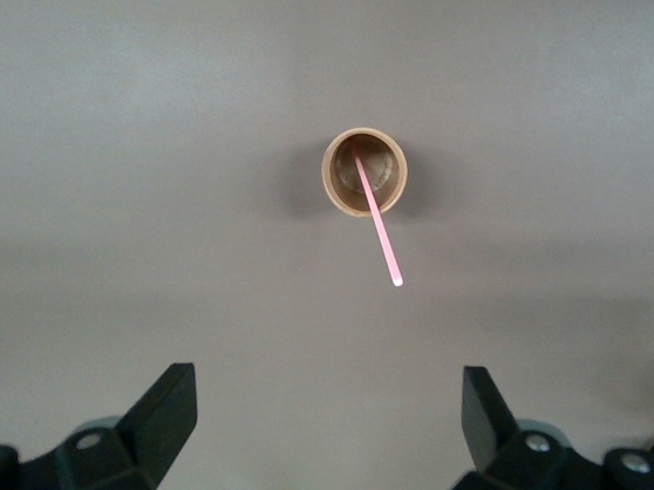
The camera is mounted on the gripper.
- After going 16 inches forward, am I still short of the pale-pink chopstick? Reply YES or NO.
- NO
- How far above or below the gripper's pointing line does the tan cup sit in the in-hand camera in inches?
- 3.0 inches up
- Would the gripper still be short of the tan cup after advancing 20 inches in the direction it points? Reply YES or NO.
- NO
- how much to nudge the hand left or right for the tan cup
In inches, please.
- 1.4 inches to the right
